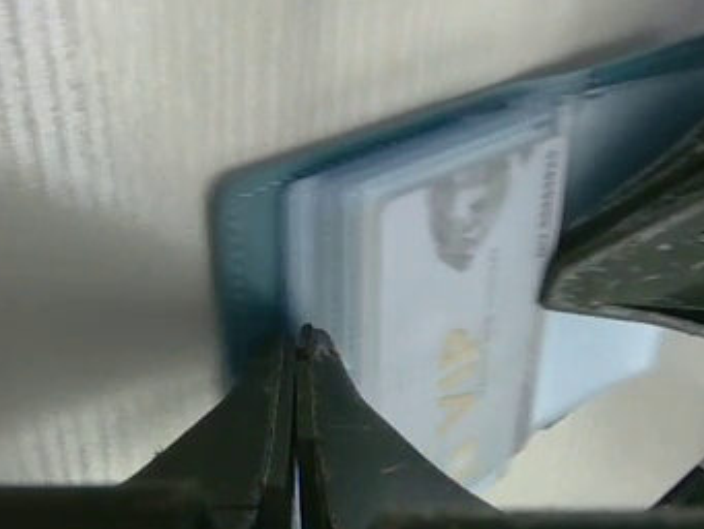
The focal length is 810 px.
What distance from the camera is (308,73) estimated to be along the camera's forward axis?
5.35 inches

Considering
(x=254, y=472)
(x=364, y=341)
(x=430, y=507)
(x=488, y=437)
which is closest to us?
(x=430, y=507)

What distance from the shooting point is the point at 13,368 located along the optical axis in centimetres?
11.6

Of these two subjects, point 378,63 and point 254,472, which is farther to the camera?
point 378,63

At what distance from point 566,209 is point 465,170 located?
0.048 m

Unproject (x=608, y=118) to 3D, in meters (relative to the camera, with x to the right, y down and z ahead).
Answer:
(0.059, -0.034, 0.189)

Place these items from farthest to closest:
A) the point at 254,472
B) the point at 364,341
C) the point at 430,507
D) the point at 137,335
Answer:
the point at 364,341, the point at 137,335, the point at 254,472, the point at 430,507

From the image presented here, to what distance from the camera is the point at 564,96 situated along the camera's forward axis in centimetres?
17.7

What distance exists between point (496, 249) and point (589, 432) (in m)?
0.153

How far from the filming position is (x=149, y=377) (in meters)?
0.137

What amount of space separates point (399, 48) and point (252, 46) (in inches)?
1.36

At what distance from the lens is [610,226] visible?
0.612 feet

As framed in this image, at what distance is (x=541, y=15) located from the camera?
0.581 feet

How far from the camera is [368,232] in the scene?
14.0 cm

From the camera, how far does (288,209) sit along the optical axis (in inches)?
5.46

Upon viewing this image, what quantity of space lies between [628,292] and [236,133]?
0.109 meters

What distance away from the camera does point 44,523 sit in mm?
33

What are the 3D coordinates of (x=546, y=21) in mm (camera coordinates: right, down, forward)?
(42, -53, 179)

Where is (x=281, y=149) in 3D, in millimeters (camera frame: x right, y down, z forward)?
(-12, -20, 138)

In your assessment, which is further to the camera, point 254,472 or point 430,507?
point 254,472

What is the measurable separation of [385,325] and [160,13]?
7.2cm

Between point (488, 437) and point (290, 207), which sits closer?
point (290, 207)

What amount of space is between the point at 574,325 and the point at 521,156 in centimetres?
6.4
